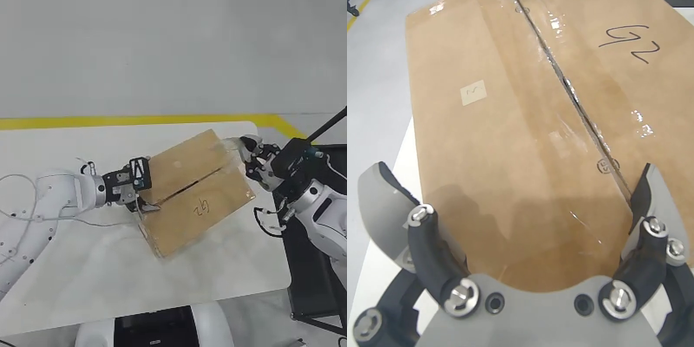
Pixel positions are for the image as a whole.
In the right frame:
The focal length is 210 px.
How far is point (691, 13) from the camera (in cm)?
40.4
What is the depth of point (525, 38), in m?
0.181
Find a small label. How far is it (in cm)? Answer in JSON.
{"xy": [472, 92], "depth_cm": 16.5}
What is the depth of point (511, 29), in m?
0.189
